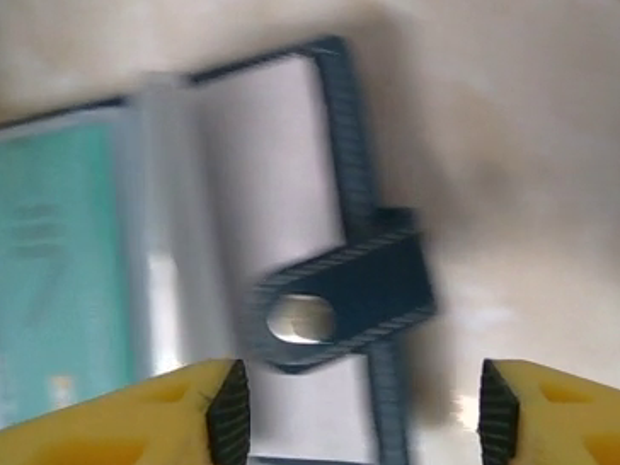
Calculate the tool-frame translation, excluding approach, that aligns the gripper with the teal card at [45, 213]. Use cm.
9 cm left, then 3 cm down
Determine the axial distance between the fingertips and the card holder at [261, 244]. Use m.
approximately 0.07 m
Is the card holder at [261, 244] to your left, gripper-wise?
yes
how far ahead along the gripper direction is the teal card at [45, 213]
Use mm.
approximately 97 mm
